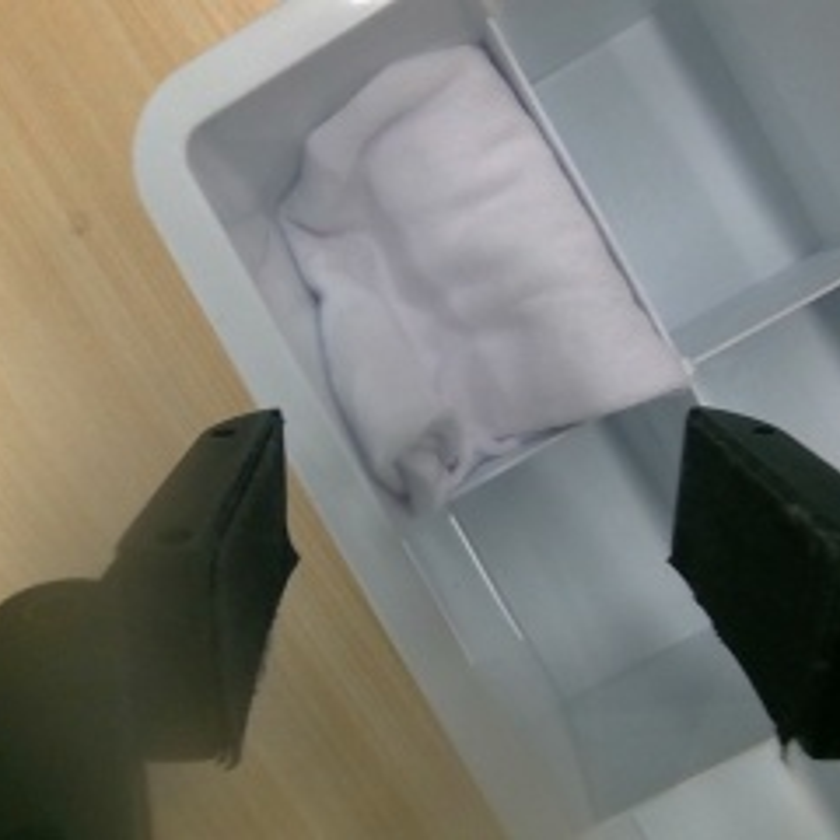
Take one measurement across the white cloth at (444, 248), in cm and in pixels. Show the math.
Actual size ~ 7.4 cm
Edge pixels: (365, 84), (538, 444)
Size in pixels = sqrt((538 - 365)**2 + (444 - 84)**2) = 399 px
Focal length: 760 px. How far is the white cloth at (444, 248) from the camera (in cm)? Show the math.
Depth = focal length * actual size / size in pixels = 760 * 7.4 / 399 = 14.1 cm
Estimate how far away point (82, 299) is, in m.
0.203
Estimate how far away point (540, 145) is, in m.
0.141
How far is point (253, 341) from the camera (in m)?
0.120
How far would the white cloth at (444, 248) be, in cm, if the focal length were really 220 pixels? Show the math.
Depth = focal length * actual size / size in pixels = 220 * 7.4 / 399 = 4.1 cm
